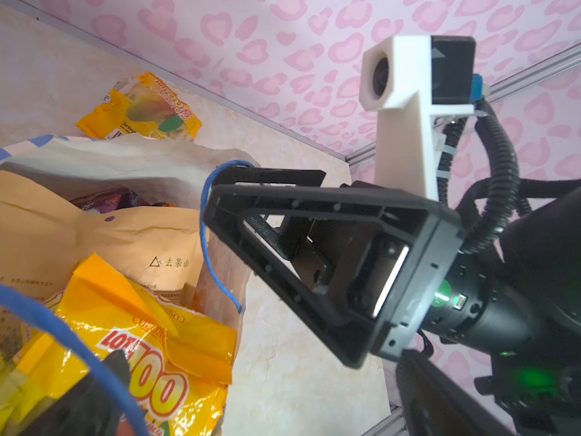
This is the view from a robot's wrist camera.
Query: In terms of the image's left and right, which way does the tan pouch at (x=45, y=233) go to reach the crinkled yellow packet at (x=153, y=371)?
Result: right
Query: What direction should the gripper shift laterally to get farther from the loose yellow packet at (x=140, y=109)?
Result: right
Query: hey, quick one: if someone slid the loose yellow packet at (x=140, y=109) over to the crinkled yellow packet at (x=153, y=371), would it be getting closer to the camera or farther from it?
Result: closer
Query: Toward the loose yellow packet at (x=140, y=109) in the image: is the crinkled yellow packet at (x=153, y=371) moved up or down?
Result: up
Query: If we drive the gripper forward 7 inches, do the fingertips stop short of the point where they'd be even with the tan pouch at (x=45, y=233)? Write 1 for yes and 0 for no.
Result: 0
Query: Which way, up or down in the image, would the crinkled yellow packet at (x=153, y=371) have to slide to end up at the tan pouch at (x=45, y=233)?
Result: up
